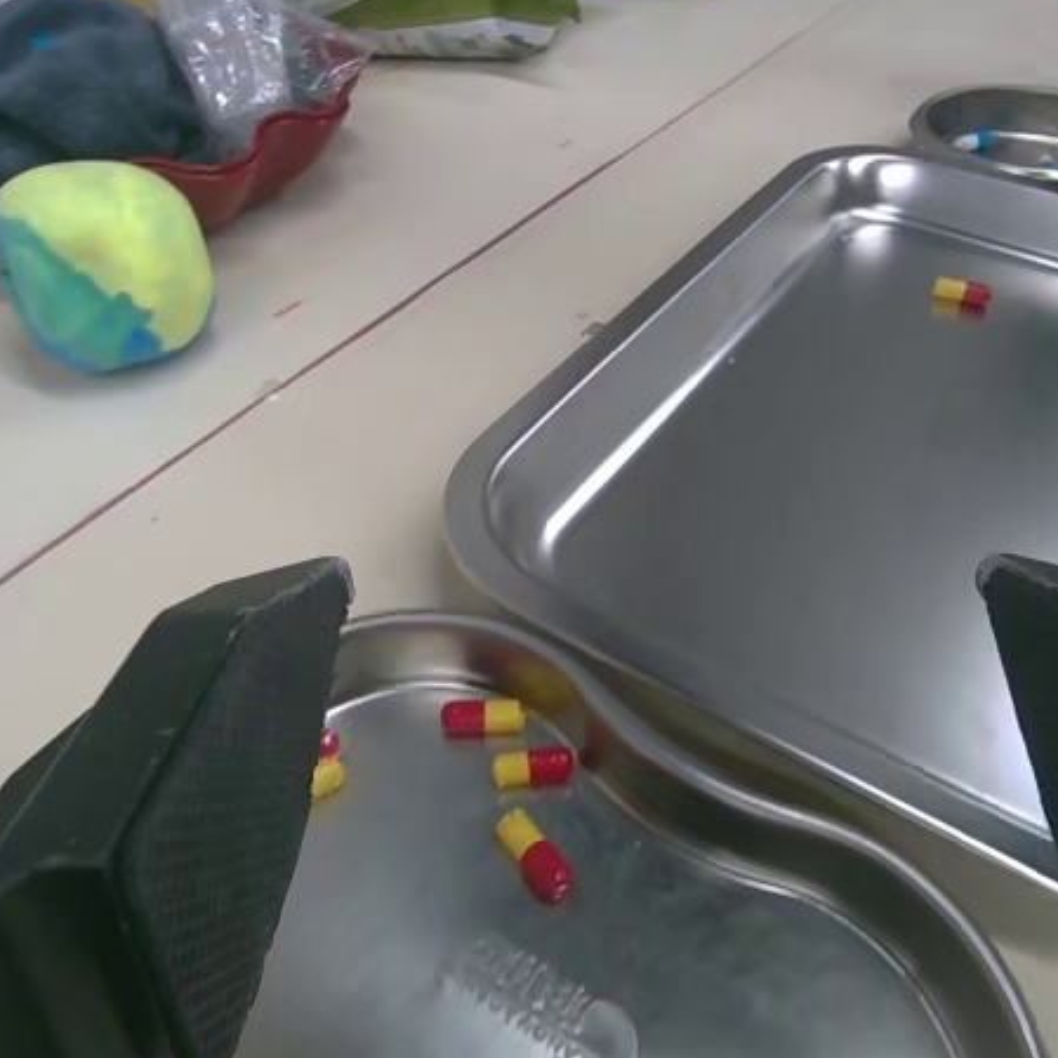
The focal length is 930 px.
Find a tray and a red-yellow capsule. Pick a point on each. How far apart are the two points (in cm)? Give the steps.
Tray: at (750, 500), depth ≈ 27.5 cm
Red-yellow capsule: at (545, 868), depth ≈ 18.9 cm
Difference in the image plane ≈ 9.5 cm
Depth difference = 27.5 − 18.9 = 8.6 cm
Total distance = √(difference in the image plane² + depth difference²) = √(9.5² + 8.6²) = 12.8 cm
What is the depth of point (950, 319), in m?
0.35
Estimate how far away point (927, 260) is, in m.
0.38
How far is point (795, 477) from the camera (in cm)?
28.2
